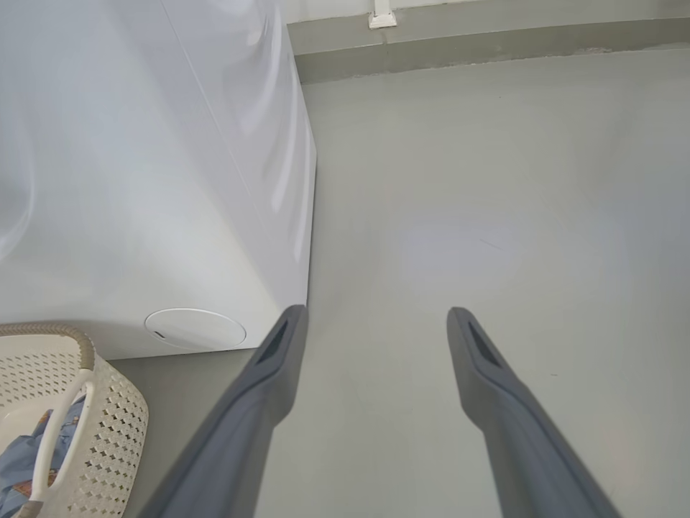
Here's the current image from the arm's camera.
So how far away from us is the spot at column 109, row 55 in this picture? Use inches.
6.9 in
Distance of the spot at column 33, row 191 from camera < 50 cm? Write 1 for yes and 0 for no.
1
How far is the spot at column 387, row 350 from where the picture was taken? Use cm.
44.4 cm
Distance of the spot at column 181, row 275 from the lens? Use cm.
32.6 cm
